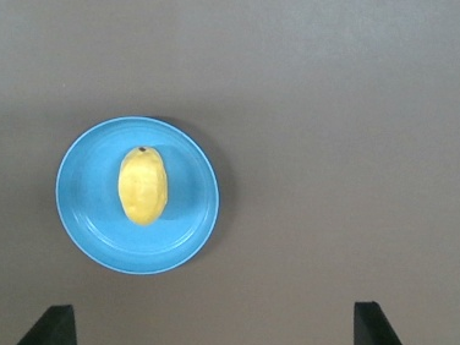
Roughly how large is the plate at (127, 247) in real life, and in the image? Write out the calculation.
Real span ≈ 19.6 cm
Opposite edges: (56, 195), (218, 195)
Span in pixels = 218 - 56 = 162 px
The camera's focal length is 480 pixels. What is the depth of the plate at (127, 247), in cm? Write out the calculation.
Distance from the camera = focal length * real span / span in pixels = 480 * 19.6 / 162 = 58.1 cm
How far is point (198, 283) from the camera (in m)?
0.609
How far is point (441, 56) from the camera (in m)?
0.552
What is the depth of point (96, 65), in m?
0.566
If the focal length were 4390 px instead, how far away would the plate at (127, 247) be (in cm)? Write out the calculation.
Distance from the camera = focal length * real span / span in pixels = 4390 * 19.6 / 162 = 531.1 cm
